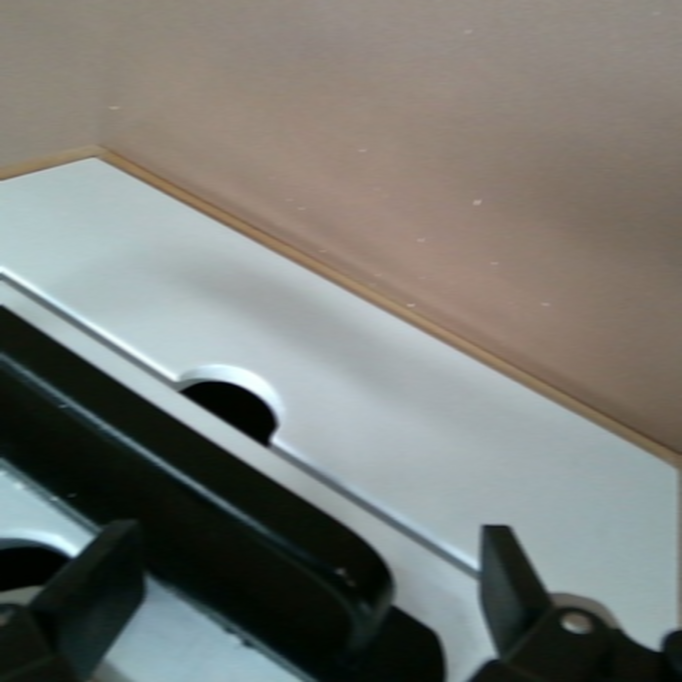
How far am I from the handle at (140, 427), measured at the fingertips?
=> 6.0 centimetres
